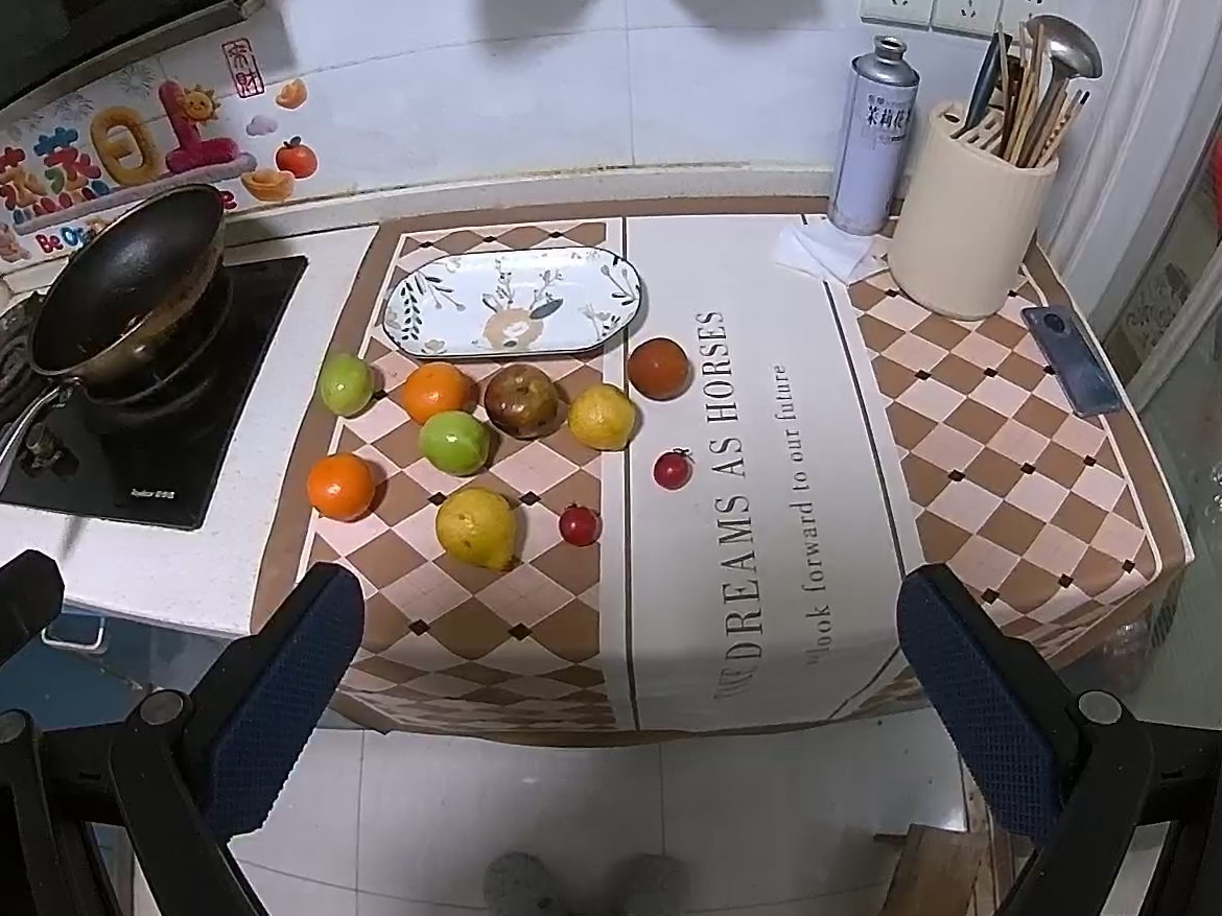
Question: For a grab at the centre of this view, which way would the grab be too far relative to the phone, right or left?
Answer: left

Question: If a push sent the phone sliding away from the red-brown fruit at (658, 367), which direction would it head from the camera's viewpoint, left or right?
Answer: right

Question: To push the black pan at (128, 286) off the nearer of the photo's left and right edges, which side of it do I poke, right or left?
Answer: right

